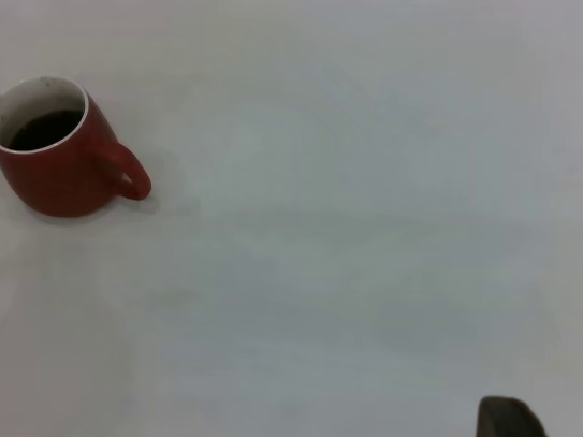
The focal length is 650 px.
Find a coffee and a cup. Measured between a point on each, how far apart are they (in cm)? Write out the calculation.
Coffee: at (46, 129), depth ≈ 56.3 cm
Cup: at (68, 177), depth ≈ 53.0 cm
Difference across the image ≈ 5.4 cm
Depth difference = 56.3 - 53.0 = 3.3 cm
Distance = √(difference across the image² + depth difference²) = √(5.4² + 3.3²) = 6.3 cm
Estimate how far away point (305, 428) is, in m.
0.48
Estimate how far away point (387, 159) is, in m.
0.60
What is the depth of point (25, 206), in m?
0.58
